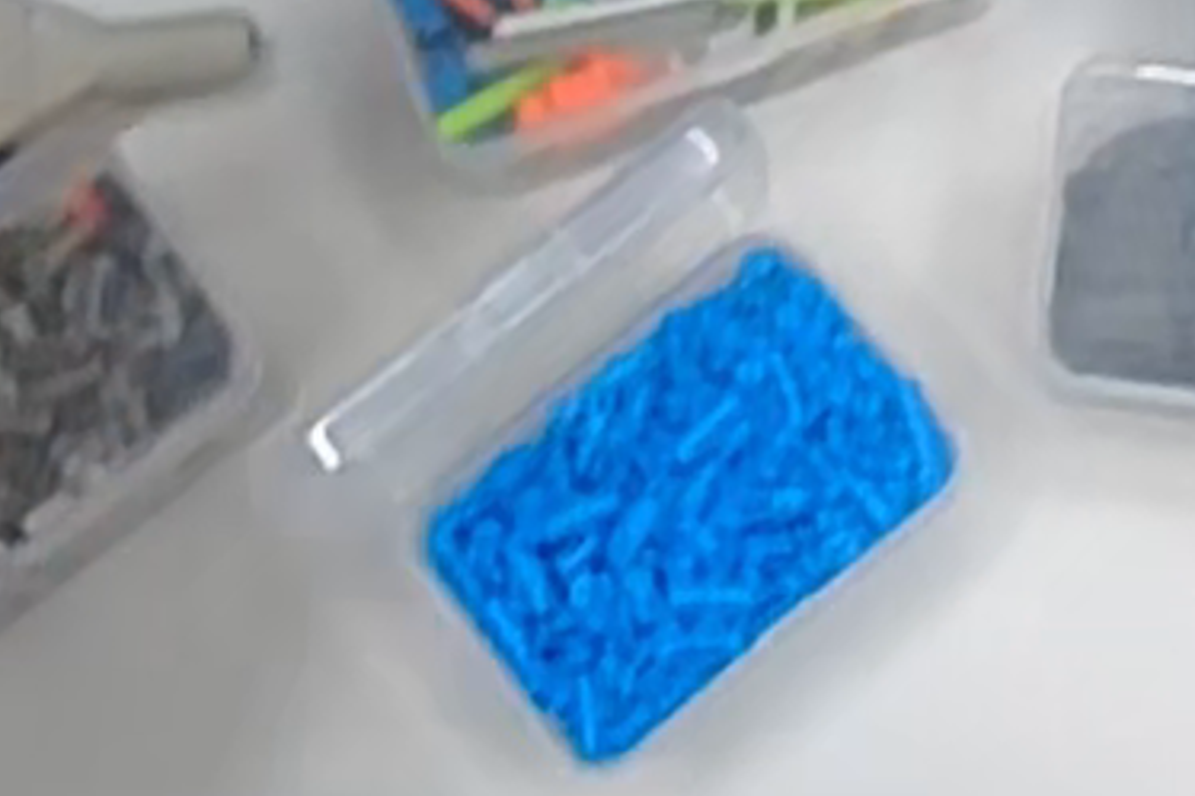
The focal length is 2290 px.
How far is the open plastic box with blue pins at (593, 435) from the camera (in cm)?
34.8
